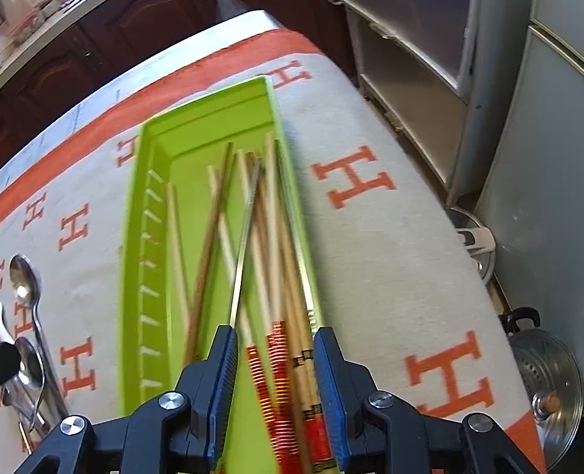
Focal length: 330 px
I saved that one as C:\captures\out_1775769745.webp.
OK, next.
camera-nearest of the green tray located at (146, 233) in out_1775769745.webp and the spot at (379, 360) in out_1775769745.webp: the spot at (379, 360) in out_1775769745.webp
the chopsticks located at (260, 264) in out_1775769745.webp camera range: 207mm
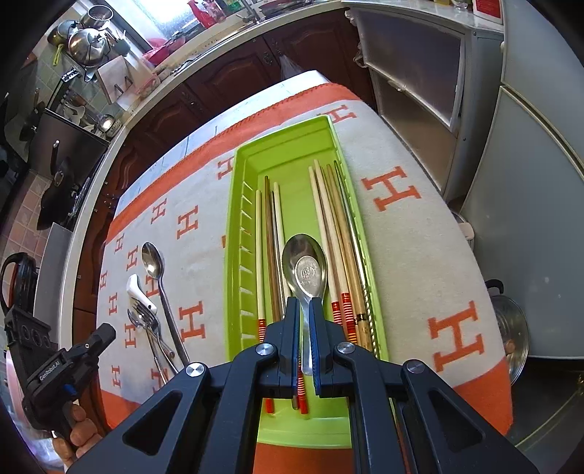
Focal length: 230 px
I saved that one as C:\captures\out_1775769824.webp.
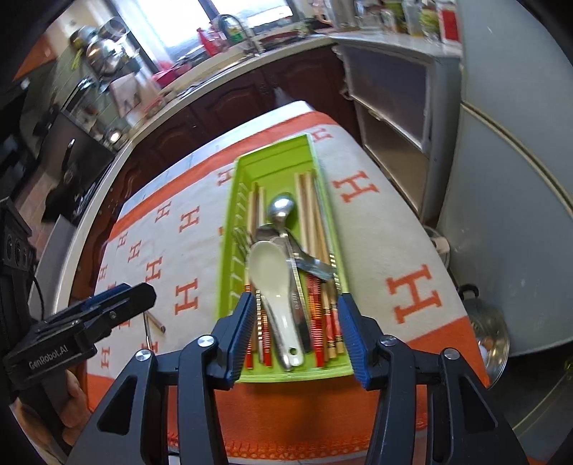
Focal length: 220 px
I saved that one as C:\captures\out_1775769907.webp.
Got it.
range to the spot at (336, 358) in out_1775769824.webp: 77mm
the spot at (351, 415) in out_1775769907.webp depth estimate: 141mm
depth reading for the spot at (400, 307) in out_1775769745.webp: 183mm
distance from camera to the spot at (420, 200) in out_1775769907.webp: 755mm
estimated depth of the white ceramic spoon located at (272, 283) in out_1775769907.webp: 214mm
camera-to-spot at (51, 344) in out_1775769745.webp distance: 233mm
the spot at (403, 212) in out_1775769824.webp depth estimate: 191mm
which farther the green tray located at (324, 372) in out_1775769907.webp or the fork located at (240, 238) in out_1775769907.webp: the fork
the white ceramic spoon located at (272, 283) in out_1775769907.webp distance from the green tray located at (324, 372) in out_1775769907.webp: 103mm
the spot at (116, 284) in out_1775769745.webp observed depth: 243mm
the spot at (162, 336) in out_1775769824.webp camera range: 246mm
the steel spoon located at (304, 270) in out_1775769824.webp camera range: 189mm
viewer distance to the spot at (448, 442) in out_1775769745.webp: 65mm
